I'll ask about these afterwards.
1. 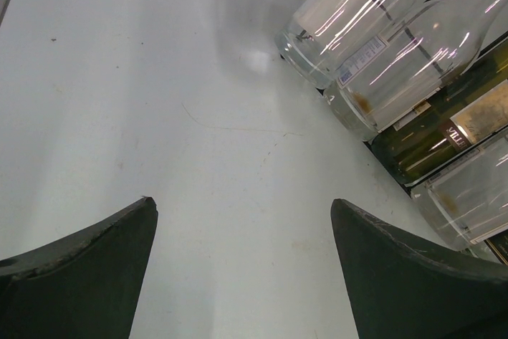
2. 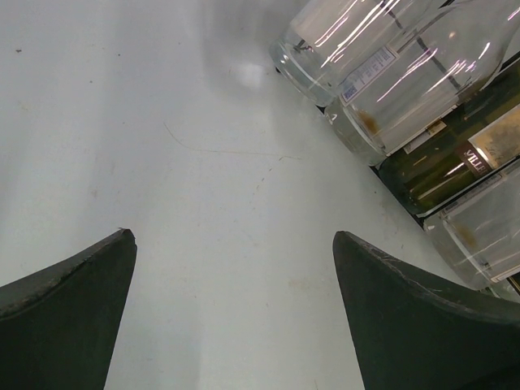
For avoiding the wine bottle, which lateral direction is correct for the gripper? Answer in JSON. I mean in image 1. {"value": "left"}
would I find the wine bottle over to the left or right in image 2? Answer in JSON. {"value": "right"}
